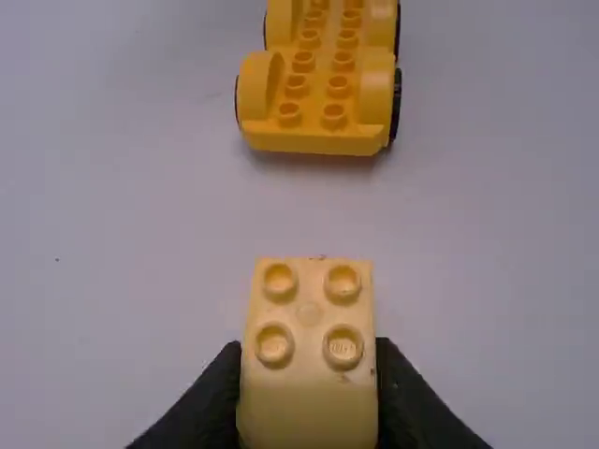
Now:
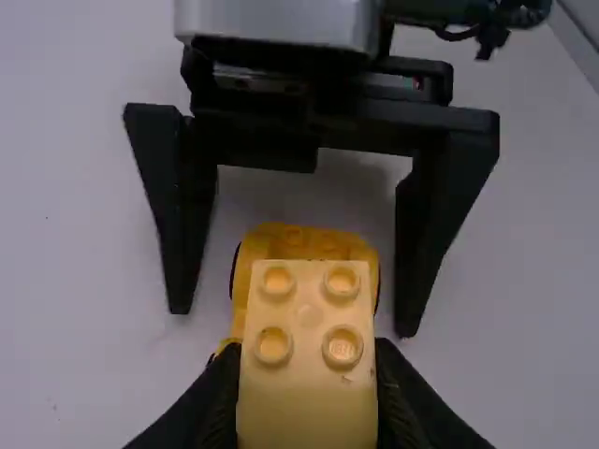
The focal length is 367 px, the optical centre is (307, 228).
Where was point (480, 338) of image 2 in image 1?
[530, 99]
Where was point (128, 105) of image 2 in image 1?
moved
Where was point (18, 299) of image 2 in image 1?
[110, 78]
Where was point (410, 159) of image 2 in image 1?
out of view
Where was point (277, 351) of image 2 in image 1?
moved
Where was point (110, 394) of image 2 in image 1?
[173, 129]
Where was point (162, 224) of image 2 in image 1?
moved
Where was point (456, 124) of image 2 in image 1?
moved
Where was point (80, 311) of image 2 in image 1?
[155, 84]
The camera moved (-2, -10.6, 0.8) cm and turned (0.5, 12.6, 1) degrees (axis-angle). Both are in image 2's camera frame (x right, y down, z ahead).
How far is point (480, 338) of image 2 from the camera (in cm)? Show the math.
In image 1: (530, 99)
Lens distortion: small
With the camera's turn undone = (530, 99) rotated by (-0.5, -12.6, -1) degrees = (429, 112)
Shift in y = 112 - 338 = -226 px
Pixels from centre = 112 - 228 = -116 px
Depth = (focal length × move down - pixels from centre × move ahead) / shift = (367 × (-10.6) - (-116) × 0.8) / (-226) = (-3890.2 - (-92.8)) / (-226) = -3797.4 / (-226) = 16.8 cm
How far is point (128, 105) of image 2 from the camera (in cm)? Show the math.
In image 1: it moved, so can't triangulate
Estimated depth ≈ 12.7 cm
